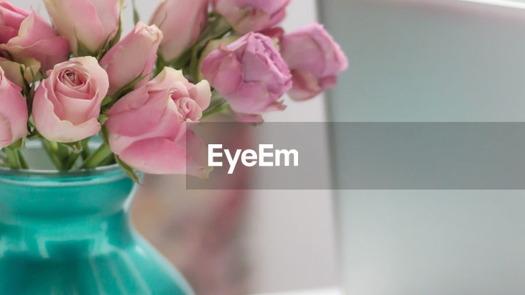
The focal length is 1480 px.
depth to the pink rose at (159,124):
72.7 centimetres
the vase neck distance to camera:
79.4 centimetres
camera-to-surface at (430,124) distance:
89.1 centimetres
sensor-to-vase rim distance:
78.4 centimetres
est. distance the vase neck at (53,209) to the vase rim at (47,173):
2.2 centimetres
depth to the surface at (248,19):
80.5 centimetres
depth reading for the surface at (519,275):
88.0 centimetres
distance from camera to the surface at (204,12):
80.6 centimetres
